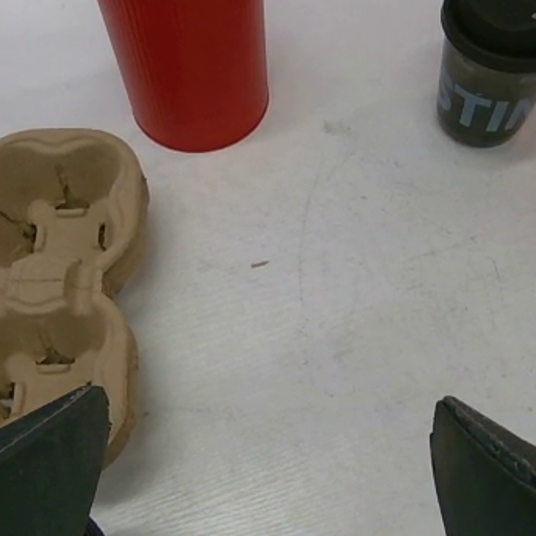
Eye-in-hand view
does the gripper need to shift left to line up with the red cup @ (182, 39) Yes.
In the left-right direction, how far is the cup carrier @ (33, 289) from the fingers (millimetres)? Left 135 mm.
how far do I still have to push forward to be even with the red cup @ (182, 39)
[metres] 0.286 m.
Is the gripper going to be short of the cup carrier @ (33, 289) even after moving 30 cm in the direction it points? No.
